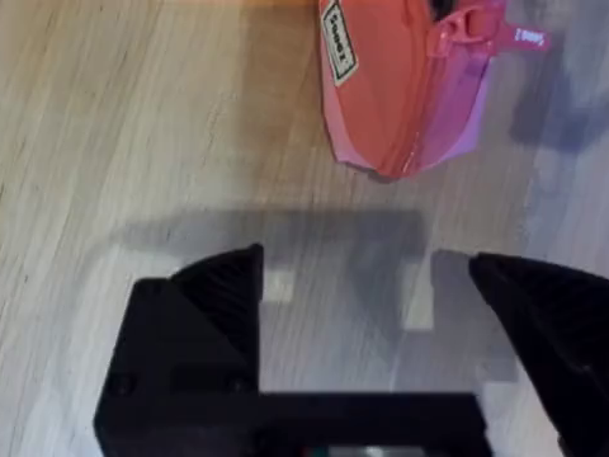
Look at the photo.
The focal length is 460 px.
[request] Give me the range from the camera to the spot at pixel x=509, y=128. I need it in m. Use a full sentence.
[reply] The spot at pixel x=509, y=128 is at a depth of 0.271 m.
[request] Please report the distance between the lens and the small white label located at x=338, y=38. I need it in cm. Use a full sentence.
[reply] Relative to the camera, the small white label located at x=338, y=38 sits at a depth of 22.6 cm.
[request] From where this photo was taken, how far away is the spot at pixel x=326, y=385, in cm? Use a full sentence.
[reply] The camera is separated from the spot at pixel x=326, y=385 by 25.1 cm.
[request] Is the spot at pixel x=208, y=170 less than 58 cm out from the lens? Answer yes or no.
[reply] Yes
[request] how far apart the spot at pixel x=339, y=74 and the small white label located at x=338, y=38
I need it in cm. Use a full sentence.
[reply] The actual distance between the spot at pixel x=339, y=74 and the small white label located at x=338, y=38 is close to 1.6 cm.
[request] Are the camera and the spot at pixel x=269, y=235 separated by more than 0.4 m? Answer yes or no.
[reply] No
